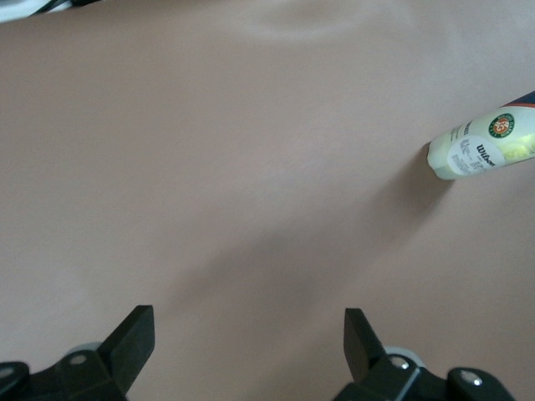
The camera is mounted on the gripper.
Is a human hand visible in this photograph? No, none is visible.
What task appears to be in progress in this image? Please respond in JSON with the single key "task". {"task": "possibly approaching a cylindrical container in order to grasp it"}
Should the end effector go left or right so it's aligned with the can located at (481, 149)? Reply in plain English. Easy: right.
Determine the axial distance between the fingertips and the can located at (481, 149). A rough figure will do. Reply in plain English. It's 0.25 metres.
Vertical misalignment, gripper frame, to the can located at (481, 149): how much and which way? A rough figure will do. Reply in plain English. That's 0.11 metres up, gripper frame.
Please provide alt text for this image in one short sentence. An open black gripper is positioned above a plain pale surface on which a Wilson tennis ball container lies.
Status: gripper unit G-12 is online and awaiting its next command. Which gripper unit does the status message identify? Unit G-12.
